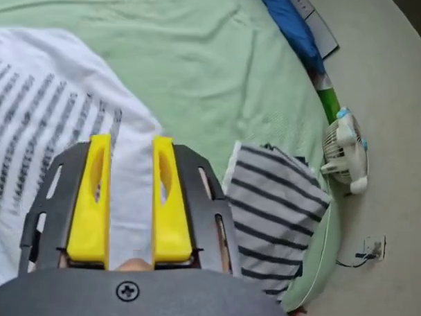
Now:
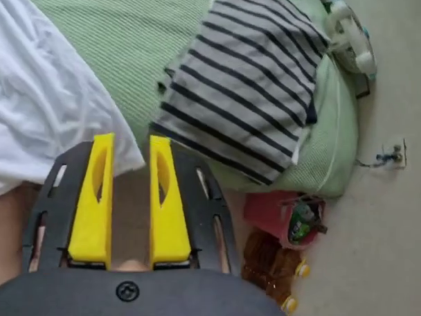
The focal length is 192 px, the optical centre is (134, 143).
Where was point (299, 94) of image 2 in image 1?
[289, 273]
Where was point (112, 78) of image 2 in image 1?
hidden
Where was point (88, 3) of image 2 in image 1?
hidden
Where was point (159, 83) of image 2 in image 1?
hidden
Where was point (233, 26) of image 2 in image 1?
[240, 238]
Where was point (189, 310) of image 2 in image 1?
on the gripper
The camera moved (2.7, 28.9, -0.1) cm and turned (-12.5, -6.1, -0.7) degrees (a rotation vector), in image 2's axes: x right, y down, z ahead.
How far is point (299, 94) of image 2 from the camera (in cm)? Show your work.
Match in image 1: (289, 273)
Lens distortion: too large to triangulate
Depth by eye: about 26.6 cm
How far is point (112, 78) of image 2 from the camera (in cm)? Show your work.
Match in image 1: hidden, so can't triangulate
Depth by eye: about 27.3 cm
